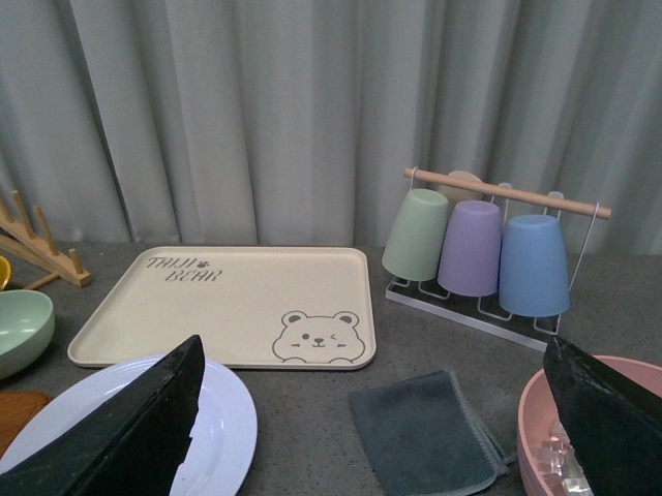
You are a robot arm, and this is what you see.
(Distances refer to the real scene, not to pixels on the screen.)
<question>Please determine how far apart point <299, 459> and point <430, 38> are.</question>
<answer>57.0cm.</answer>
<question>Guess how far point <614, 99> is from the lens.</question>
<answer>62.5cm.</answer>
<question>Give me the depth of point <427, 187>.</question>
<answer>57.9cm.</answer>
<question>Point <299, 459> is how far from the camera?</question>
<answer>38.9cm.</answer>
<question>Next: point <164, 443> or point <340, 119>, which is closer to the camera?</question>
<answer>Point <164, 443>.</answer>
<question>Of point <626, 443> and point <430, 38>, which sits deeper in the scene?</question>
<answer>Point <430, 38>.</answer>
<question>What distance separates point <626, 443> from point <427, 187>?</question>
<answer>52.6cm.</answer>
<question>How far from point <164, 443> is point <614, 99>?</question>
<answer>76.7cm.</answer>
